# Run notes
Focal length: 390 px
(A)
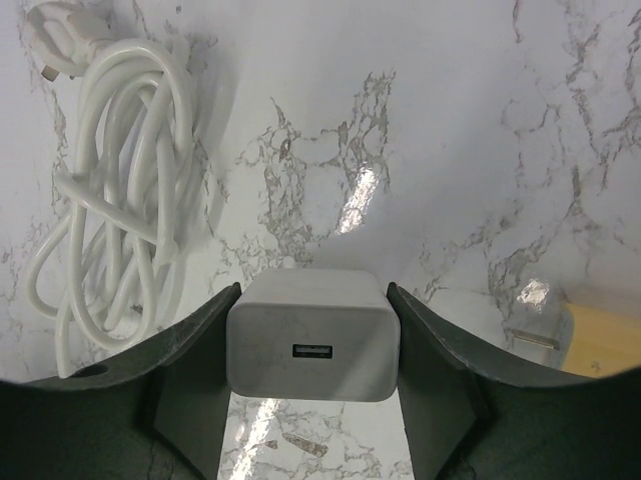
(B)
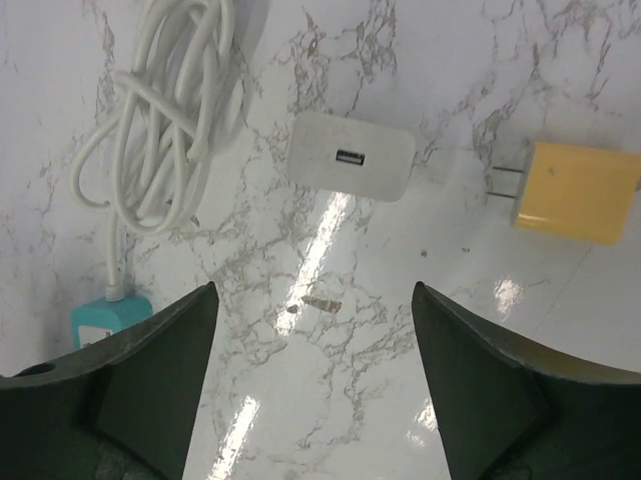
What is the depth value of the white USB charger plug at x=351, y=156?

0.17m

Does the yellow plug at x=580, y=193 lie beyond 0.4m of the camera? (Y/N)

N

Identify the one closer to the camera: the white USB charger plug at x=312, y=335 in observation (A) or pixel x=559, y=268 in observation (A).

the white USB charger plug at x=312, y=335 in observation (A)

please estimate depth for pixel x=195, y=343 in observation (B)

0.12m

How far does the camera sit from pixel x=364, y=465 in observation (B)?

0.26m

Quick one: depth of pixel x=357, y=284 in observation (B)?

0.24m

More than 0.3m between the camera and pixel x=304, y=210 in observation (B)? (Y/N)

N

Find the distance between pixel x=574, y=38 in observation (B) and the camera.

0.19m

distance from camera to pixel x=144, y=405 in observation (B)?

0.09m

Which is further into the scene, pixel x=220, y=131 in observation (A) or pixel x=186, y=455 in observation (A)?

pixel x=220, y=131 in observation (A)

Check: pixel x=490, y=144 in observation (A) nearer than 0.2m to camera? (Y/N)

Y

